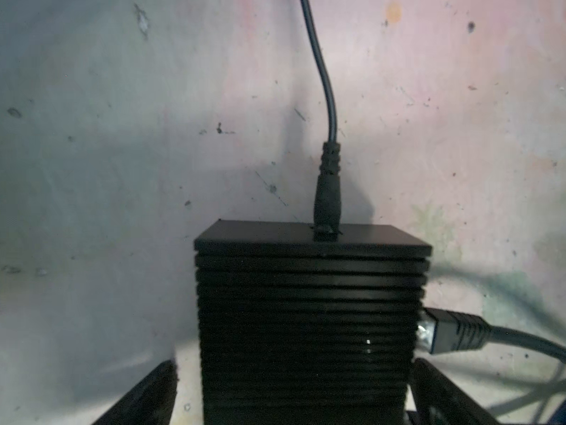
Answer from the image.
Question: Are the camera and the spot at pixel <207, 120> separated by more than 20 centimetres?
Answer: Nope

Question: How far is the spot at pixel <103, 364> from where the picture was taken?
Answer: 9.1 centimetres

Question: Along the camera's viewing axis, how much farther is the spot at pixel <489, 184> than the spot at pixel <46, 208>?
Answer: 2.0 centimetres

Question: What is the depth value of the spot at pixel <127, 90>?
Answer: 8.3 centimetres

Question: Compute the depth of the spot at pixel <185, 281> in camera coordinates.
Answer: 9.1 centimetres

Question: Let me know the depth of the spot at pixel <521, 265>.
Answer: 11.1 centimetres

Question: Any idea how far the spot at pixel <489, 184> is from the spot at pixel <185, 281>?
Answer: 13.5 centimetres

